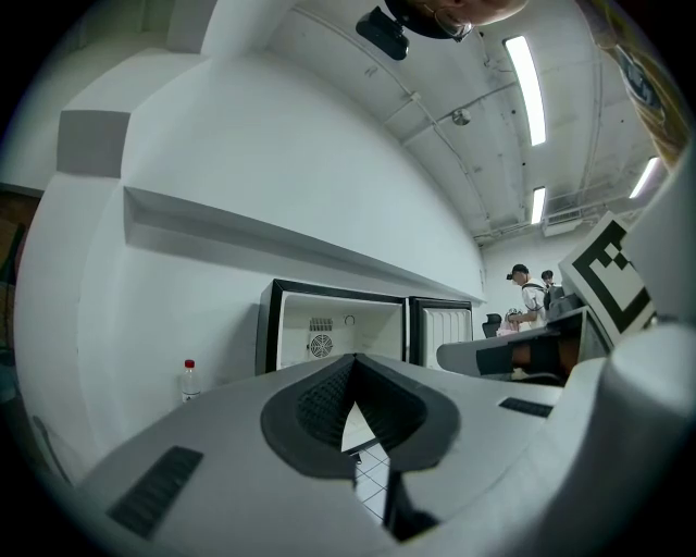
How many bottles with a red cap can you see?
I can see one bottle with a red cap.
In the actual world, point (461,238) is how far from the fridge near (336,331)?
approximately 260.6 cm
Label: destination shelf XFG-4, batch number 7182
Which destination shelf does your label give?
Shelf XFG-4
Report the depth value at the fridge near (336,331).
approximately 58.1 cm
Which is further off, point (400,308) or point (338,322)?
point (338,322)
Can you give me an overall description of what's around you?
I'm in a white-walled room with bright strip lights on the ceiling, and my gripper fills the foreground. In front of me is a small dark-edged fridge with its door open, and a clear bottle stands to its left. There are people in the background on the right, and part of someone's head shows at the top.
